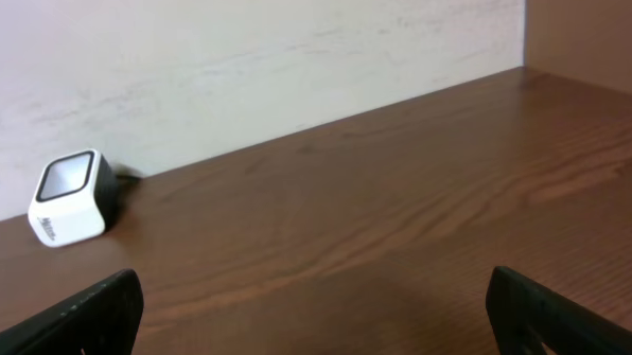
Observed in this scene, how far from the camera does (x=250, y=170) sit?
0.524 metres

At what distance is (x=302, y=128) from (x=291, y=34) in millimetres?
157

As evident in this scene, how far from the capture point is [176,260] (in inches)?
14.94

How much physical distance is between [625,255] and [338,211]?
246 mm

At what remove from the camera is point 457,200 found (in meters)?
0.362

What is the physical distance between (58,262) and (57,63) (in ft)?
0.920

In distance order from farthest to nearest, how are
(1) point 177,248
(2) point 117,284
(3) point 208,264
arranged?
(1) point 177,248 → (3) point 208,264 → (2) point 117,284

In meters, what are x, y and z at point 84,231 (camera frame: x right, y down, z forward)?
(-0.307, 0.072, 0.447)

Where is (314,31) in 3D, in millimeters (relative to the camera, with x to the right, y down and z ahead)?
(-3, -230, 538)

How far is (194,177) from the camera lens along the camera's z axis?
545mm

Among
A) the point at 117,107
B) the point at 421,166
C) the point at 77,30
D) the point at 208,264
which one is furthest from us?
the point at 117,107

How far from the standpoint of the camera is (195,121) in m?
0.561

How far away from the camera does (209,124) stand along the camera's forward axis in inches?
22.38

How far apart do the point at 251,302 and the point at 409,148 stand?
29.2 cm

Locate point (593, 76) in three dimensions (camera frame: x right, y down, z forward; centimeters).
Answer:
(41.5, -15.1, 51.7)

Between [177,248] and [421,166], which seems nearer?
[177,248]

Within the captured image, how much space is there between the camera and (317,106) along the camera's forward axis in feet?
1.950

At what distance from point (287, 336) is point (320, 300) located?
0.040 meters

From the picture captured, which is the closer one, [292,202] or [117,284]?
[117,284]

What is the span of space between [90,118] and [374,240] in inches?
18.60

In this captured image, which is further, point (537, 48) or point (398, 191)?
point (537, 48)

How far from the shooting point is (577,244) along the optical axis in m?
0.284

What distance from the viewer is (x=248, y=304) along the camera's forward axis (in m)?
0.305
